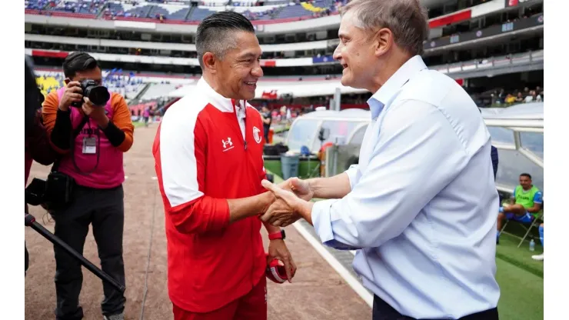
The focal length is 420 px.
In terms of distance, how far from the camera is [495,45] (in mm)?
35844

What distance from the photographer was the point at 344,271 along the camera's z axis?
4418mm

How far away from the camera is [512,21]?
30797 millimetres

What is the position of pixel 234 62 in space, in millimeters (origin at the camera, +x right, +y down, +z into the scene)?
(-227, -445, 1939)

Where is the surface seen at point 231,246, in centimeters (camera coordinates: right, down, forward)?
(-24, 40, 197)

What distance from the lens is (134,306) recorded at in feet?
11.7

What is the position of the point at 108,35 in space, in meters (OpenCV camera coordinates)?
(-23.87, -16.87, 57.56)

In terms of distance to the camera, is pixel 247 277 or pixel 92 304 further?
pixel 92 304

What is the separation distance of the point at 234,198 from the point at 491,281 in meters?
1.09

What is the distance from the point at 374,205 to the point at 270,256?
1.10 meters

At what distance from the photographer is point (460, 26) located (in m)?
39.0

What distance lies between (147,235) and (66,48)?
189 feet

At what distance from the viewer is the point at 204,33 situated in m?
1.97

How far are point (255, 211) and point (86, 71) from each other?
5.92ft

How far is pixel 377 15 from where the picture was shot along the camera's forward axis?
1.52 m

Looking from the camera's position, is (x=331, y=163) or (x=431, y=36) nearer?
(x=331, y=163)

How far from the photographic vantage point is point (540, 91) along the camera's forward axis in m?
26.4

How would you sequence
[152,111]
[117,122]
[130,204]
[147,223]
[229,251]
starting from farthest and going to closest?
[152,111] → [130,204] → [147,223] → [117,122] → [229,251]

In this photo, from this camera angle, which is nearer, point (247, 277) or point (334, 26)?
point (247, 277)

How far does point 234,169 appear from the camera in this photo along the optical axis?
1937mm

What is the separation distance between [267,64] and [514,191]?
2036 inches

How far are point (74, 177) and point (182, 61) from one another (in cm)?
5601

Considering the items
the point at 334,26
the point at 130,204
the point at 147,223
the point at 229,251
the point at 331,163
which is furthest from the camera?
the point at 334,26
